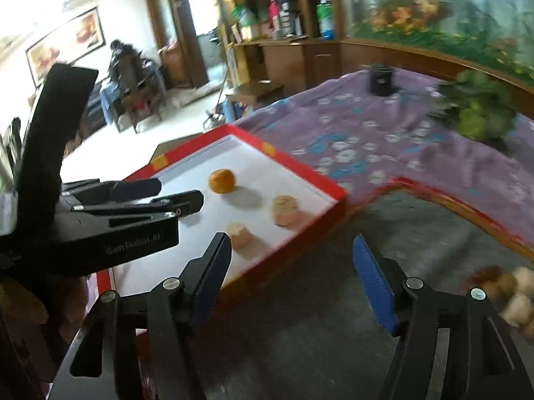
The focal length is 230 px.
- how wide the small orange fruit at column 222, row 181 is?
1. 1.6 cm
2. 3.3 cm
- 2.
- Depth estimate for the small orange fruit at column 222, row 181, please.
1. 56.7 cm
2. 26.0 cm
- 2.
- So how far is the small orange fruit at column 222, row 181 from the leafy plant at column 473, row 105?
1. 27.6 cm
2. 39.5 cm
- 2.
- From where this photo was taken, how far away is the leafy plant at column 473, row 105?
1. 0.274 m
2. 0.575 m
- 1.
